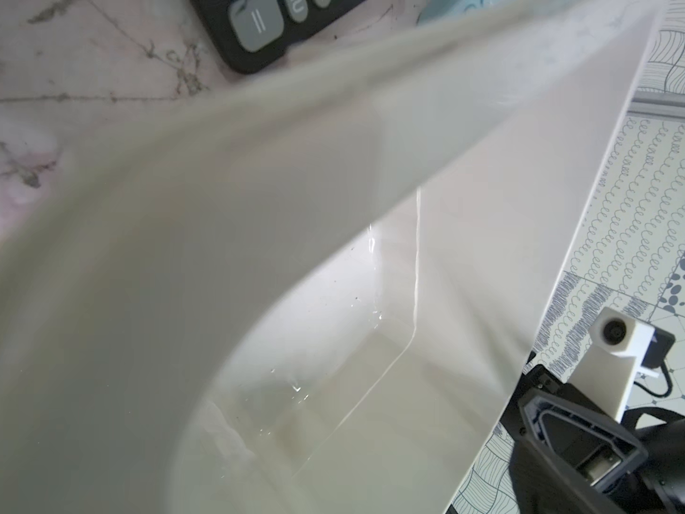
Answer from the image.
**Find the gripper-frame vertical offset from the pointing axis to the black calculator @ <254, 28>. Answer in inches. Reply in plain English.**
Approximately 4.6 in up.

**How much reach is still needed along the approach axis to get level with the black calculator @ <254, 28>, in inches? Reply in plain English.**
Around 4.8 in forward.

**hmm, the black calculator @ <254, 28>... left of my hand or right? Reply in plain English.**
Left, I think.

